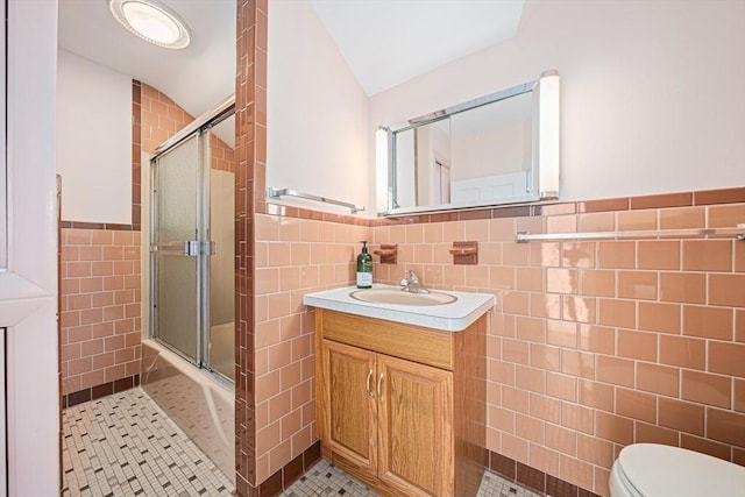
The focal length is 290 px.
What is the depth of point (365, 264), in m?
1.530
